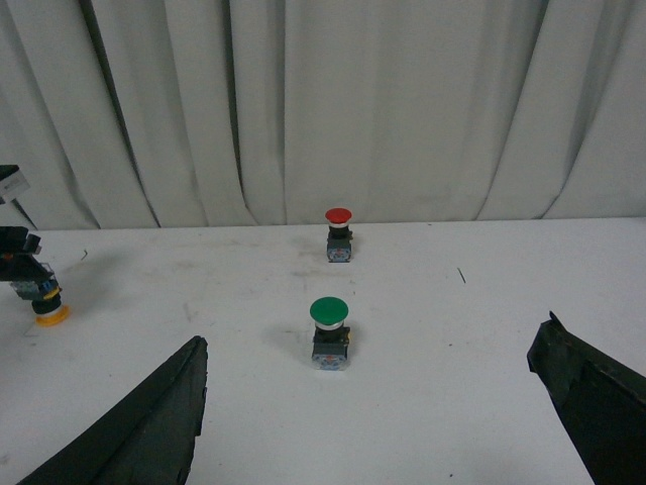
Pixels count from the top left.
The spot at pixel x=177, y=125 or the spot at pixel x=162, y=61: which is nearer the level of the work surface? It's the spot at pixel x=177, y=125.
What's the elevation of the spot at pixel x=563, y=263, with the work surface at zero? It's 0.0 inches up.
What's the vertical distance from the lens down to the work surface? The camera is at 13.2 inches.
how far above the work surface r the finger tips The drop is 10.4 inches.
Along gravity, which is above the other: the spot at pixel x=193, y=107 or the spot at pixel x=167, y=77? It's the spot at pixel x=167, y=77.
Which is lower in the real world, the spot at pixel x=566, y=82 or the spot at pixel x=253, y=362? The spot at pixel x=253, y=362 is lower.
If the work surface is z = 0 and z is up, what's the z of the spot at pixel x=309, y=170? Its height is 4.3 inches.
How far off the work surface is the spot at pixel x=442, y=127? Its height is 6.7 inches.
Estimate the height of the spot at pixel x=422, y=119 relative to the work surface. Its height is 7.2 inches.
